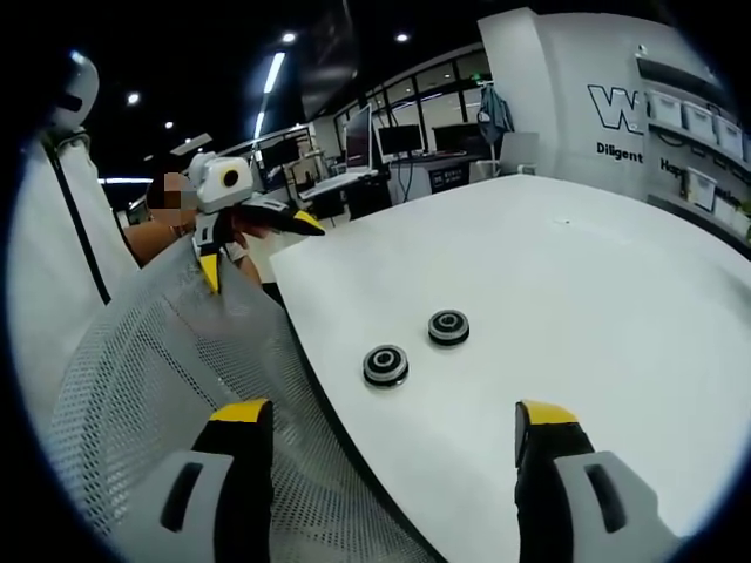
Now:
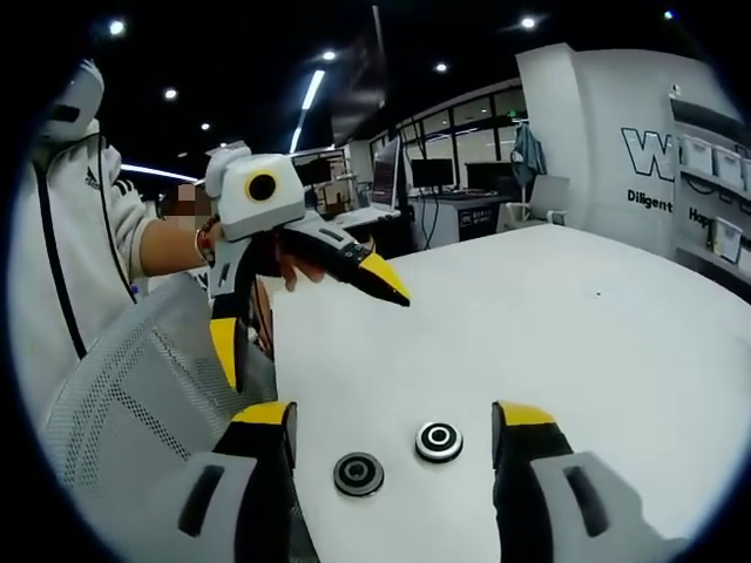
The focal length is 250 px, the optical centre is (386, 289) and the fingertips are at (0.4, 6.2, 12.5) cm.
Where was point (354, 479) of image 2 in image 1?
[383, 365]
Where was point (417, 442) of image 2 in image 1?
[429, 330]
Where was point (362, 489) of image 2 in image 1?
[391, 374]
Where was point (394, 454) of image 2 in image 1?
[412, 346]
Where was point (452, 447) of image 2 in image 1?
[461, 328]
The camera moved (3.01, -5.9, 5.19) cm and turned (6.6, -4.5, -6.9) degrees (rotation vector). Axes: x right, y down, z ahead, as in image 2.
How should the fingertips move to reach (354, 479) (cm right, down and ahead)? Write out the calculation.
In image 1: (383, 365)
Lens distortion: too large to triangulate
Depth ≈ 15.7 cm
Right of the camera ≈ -2.5 cm
Down from the camera ≈ 15.3 cm
From the fingertips = (right, down, depth) - fingertips = (-2.5, 15.3, 15.7) - (0.4, 6.2, 12.5) = (-2.9, 9.1, 3.2) cm
Between the fingers? no
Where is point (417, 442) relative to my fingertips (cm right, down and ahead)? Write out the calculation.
In image 1: (429, 330)
Lens distortion: too large to triangulate
Depth ≈ 18.7 cm
Right of the camera ≈ 2.7 cm
Down from the camera ≈ 13.4 cm
From the fingertips = (right, down, depth) - fingertips = (2.7, 13.4, 18.7) - (0.4, 6.2, 12.5) = (2.3, 7.2, 6.2) cm
Between the fingers? no
